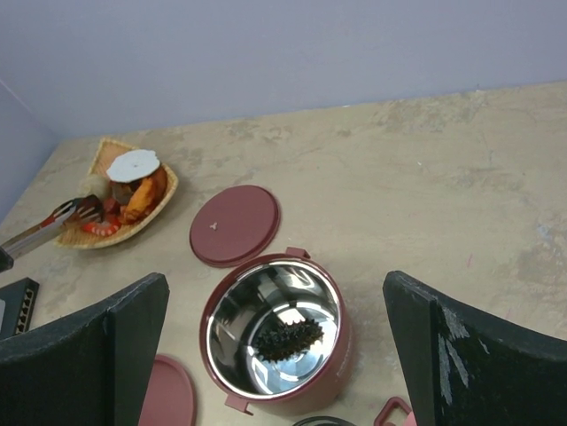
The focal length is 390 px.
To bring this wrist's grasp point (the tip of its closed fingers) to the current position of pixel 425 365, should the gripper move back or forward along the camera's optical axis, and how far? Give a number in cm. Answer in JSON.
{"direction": "back", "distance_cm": 3.8}

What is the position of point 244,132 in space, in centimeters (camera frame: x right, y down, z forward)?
(-8.1, -16.4, 78.9)

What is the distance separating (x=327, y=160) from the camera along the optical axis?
0.651 metres

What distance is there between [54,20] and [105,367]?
2.661 ft

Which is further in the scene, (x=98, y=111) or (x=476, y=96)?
(x=98, y=111)

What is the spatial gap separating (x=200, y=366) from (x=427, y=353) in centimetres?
42.1

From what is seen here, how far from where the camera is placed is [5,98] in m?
0.845

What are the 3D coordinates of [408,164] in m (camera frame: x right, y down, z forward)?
(0.190, -0.073, 0.586)

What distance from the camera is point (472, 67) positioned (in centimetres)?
59.1

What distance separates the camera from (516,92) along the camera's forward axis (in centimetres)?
60.6

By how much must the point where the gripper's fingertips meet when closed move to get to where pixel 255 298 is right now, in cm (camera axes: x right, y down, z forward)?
(-2.7, 5.6, 27.3)

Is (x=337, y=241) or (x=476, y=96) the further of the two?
(x=476, y=96)

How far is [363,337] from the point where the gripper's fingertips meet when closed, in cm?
31.9

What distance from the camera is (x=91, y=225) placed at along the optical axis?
25.49 inches

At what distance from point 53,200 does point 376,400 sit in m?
0.799

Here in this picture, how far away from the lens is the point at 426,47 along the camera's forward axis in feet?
1.914

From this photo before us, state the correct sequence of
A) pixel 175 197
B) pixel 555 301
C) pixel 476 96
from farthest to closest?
pixel 175 197
pixel 476 96
pixel 555 301

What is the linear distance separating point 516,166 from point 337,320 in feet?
1.109

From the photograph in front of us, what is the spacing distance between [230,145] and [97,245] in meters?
0.312

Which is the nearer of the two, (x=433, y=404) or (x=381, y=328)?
(x=433, y=404)

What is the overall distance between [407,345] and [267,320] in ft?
1.035

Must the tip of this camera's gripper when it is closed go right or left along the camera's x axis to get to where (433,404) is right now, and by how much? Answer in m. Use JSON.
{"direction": "right", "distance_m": 0.044}

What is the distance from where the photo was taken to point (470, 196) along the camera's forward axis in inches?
20.20

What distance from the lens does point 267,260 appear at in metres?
0.414

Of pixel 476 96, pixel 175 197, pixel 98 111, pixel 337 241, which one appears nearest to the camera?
pixel 337 241

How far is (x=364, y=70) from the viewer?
63.8 cm

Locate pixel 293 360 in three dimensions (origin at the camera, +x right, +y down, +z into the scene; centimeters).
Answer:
(1.1, 15.3, 39.8)
